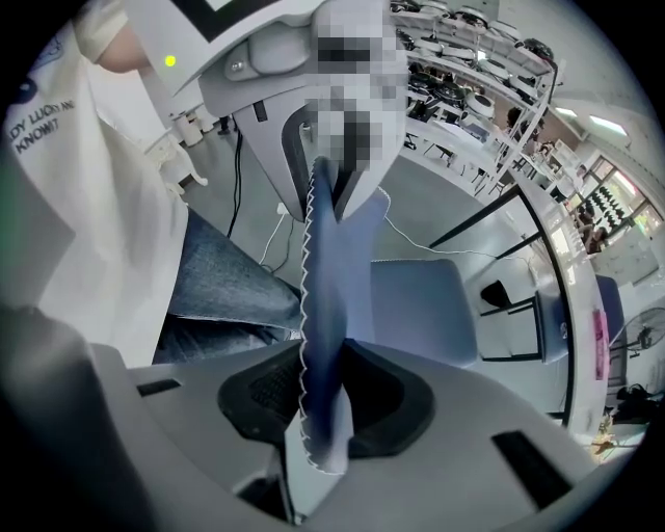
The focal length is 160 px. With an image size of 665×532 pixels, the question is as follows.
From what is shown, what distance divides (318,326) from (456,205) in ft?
6.17

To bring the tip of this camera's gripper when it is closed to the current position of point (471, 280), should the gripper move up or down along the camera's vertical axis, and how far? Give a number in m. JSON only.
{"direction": "down", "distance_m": 0.076}

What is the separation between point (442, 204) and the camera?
1.31 metres

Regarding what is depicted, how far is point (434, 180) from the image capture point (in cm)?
145.9

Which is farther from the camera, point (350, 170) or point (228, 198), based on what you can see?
point (228, 198)

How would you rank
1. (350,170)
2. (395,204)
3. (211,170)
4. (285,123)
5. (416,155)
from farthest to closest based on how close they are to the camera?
(416,155)
(211,170)
(395,204)
(350,170)
(285,123)

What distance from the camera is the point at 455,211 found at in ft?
4.16

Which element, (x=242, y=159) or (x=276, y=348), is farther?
(x=242, y=159)

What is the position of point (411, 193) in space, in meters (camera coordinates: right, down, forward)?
(0.781, -0.679, 1.358)

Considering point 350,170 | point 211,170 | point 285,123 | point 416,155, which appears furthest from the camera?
point 416,155

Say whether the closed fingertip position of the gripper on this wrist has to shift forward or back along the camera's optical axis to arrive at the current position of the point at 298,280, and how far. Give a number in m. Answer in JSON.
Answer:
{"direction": "forward", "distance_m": 0.879}

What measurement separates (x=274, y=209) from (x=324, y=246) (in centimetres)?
127.6

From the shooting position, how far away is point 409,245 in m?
1.11

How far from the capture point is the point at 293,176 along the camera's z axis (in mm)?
98

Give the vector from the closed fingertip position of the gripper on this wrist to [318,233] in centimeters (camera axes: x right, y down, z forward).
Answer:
(-0.3, -7.5, 0.5)

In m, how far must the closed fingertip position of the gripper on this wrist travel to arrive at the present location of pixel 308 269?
0.05

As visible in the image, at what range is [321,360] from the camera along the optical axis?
0.279 feet

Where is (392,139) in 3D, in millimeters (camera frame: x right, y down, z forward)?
(38, -77, 79)

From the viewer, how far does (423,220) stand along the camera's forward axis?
1219mm

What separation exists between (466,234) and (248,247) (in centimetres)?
182.9

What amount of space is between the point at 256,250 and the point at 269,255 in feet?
0.39

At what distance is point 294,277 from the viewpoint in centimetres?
99.0

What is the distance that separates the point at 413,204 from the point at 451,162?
1.42 metres

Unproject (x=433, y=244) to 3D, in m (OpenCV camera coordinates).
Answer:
(0.745, -0.136, 1.024)

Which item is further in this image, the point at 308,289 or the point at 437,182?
the point at 437,182

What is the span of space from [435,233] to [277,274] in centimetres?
128.1

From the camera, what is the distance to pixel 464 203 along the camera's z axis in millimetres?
1322
